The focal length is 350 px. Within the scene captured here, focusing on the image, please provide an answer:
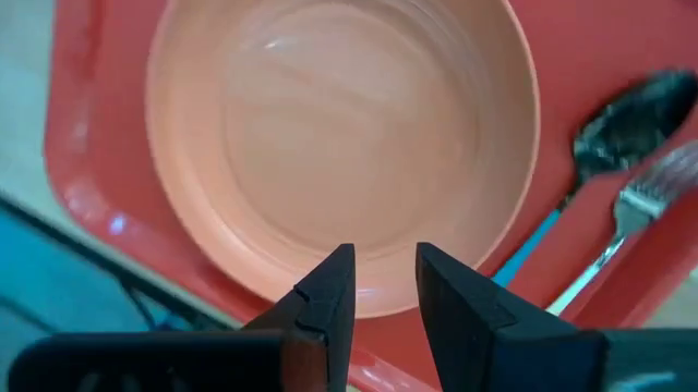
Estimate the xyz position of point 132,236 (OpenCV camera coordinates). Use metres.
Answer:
(-0.198, 0.035, 0.314)

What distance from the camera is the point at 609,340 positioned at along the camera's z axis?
0.037 meters

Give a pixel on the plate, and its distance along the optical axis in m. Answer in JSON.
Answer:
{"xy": [339, 142], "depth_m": 0.251}

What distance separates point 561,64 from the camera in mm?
207

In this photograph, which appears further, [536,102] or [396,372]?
[396,372]

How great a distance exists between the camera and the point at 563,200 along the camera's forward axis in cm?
22.3

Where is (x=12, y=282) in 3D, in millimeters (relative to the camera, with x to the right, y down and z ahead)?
(-392, 98, 403)

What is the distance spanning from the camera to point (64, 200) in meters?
0.313

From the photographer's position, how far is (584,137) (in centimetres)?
20.4

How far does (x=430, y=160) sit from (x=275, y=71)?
12.4cm

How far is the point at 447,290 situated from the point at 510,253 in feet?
0.610

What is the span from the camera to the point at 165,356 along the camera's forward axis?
3.5 centimetres

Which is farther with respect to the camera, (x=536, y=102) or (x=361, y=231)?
(x=361, y=231)

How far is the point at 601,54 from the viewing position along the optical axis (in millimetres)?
200

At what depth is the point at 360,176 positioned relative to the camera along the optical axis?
0.254 metres

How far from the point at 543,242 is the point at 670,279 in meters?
0.068

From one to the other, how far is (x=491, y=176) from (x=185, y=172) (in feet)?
0.708

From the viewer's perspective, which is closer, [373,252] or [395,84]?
[395,84]
